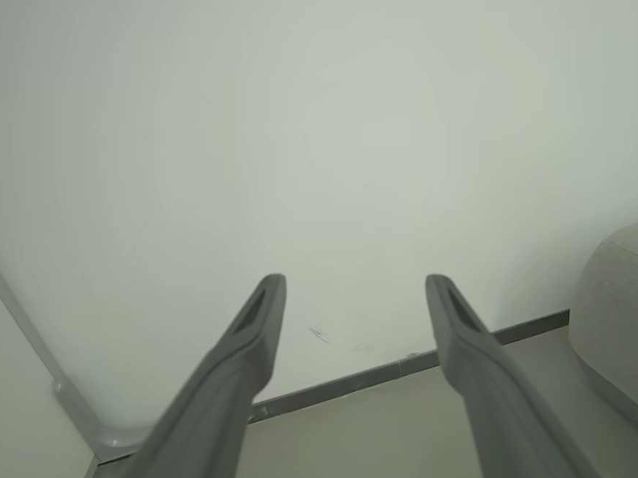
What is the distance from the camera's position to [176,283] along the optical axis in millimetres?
716

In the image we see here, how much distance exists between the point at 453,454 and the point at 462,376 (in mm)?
691

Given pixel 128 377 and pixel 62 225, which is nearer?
pixel 62 225

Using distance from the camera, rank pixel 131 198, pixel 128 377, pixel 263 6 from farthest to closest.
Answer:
pixel 128 377 → pixel 131 198 → pixel 263 6

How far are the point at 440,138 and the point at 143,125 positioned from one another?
1.738 feet

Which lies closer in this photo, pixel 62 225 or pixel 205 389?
pixel 205 389

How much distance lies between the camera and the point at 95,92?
24.35 inches

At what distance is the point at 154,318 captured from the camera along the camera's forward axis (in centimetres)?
73.3

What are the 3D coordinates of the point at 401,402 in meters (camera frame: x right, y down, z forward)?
(0.185, 0.369, 0.755)

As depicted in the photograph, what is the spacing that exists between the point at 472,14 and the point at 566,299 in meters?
0.69

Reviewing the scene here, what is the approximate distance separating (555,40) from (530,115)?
138 millimetres

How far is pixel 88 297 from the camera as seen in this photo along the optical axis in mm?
711

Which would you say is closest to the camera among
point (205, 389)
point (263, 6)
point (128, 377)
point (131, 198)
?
point (205, 389)

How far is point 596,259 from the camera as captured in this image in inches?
21.41

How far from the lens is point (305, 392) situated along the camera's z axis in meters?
0.81

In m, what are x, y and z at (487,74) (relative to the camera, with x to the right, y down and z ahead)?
(0.313, -0.309, 0.636)

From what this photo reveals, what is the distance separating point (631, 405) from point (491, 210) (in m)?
0.43

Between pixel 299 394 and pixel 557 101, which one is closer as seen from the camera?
pixel 557 101

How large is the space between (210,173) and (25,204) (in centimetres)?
32.2

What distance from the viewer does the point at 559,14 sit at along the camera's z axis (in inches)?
23.83

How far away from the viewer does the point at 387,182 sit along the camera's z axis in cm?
68.8

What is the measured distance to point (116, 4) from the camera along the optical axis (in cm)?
58.0

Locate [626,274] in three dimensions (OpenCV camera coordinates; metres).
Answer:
(0.474, 0.053, 0.479)
